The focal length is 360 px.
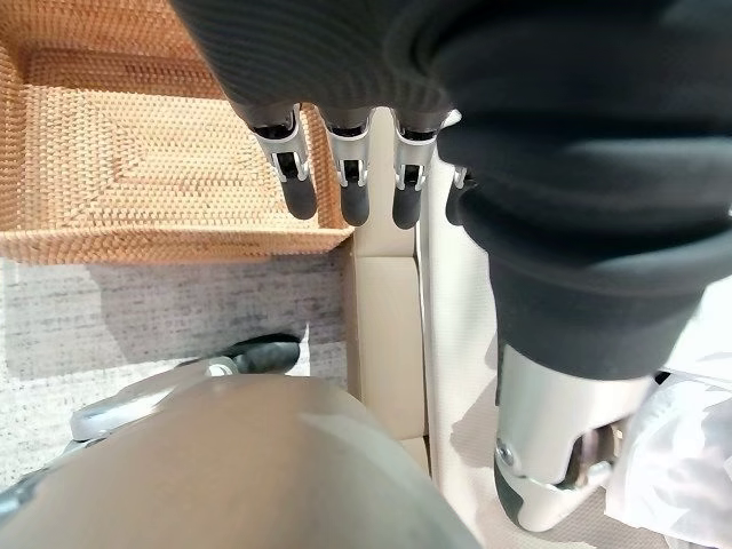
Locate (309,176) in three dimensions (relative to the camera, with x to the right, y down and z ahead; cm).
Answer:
(-2.8, -5.3, 16.0)

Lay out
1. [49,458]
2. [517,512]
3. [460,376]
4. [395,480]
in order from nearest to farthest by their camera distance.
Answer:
[517,512] → [395,480] → [460,376] → [49,458]

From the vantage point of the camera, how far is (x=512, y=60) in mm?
47

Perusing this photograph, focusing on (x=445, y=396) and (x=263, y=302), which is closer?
(x=445, y=396)

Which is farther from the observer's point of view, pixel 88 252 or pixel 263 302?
pixel 263 302

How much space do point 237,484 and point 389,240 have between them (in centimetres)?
32.0

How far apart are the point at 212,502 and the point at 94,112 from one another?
519mm

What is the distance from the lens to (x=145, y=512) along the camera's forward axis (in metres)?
0.11

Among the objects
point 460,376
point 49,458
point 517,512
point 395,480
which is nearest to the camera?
point 517,512

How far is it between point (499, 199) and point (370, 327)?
1.143 ft

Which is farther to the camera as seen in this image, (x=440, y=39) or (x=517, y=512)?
(x=517, y=512)

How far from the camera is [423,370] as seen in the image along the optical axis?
38.8cm

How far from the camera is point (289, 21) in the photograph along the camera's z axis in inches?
2.36

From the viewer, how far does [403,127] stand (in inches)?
5.15

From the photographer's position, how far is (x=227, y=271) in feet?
1.86

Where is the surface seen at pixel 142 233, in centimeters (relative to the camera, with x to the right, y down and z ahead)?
(-23.0, -6.0, 36.1)

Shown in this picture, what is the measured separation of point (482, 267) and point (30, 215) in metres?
0.51

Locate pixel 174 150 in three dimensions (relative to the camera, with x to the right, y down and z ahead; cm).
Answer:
(-24.9, -18.2, 45.5)

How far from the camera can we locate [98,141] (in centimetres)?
43.5

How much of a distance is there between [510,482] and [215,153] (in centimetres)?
50.4

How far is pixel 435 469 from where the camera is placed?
379 mm

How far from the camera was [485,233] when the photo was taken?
6.4cm

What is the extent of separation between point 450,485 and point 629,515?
154 millimetres
